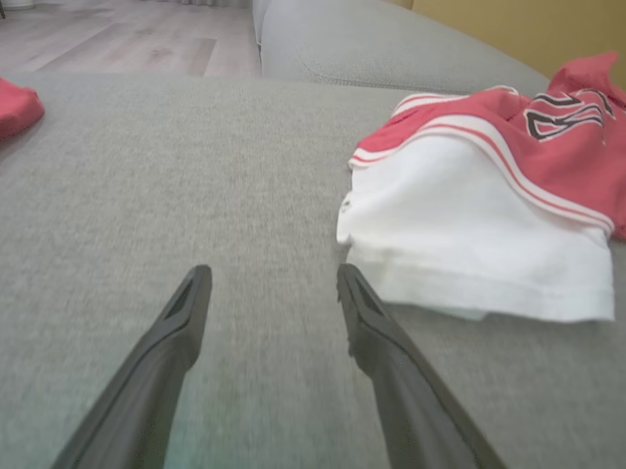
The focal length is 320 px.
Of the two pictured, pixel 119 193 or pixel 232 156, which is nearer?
pixel 119 193

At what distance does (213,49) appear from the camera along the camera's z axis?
5.892ft

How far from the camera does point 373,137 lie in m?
0.21

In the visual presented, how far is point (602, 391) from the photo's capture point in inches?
5.05

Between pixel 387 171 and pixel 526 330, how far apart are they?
9.4cm

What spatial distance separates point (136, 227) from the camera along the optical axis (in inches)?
5.59

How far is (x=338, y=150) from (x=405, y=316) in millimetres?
126

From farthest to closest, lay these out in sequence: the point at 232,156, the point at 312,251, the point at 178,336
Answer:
the point at 232,156 > the point at 312,251 > the point at 178,336

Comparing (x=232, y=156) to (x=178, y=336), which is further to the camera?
(x=232, y=156)

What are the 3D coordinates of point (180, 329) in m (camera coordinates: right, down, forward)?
(-0.033, 0.024, 0.075)

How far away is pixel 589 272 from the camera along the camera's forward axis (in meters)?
0.15

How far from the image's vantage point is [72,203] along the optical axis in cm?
14.6

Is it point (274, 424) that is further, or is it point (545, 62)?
point (545, 62)

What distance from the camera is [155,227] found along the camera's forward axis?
14.4 cm

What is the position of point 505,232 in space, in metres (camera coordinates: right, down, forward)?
(0.092, -0.001, 0.164)

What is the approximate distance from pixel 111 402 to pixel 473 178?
0.17m

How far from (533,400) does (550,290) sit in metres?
0.05

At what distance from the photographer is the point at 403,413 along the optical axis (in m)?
0.06

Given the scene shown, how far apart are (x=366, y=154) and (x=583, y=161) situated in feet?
0.43

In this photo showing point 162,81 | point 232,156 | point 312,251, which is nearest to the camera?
point 312,251

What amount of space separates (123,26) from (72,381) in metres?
2.64

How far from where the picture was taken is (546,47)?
78.0 centimetres

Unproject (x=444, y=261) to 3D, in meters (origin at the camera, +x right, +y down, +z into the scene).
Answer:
(0.055, 0.012, 0.141)
